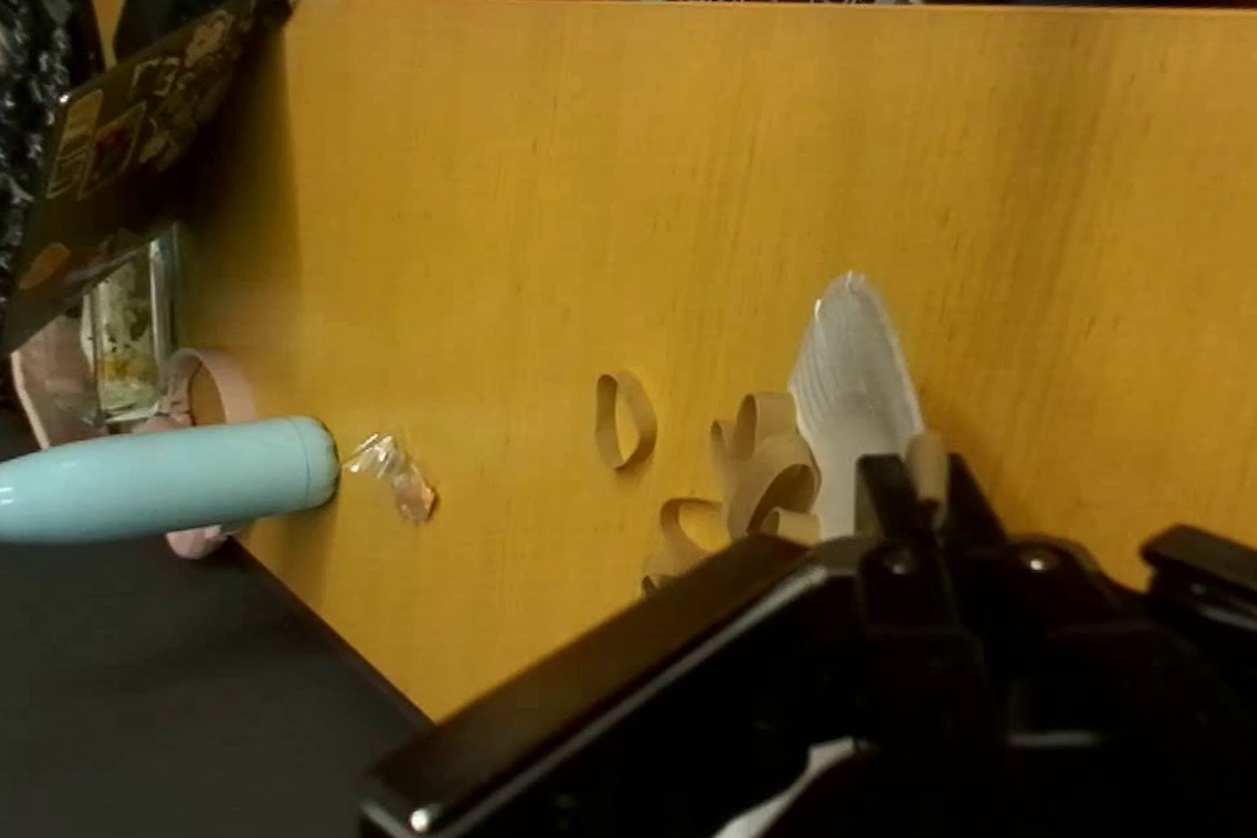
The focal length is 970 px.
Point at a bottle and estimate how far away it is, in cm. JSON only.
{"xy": [142, 481], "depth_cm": 61.4}
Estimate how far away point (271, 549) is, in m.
0.812
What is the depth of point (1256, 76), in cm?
28.1
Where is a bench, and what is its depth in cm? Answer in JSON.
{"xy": [1162, 277], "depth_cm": 30.5}
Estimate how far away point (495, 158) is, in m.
0.543
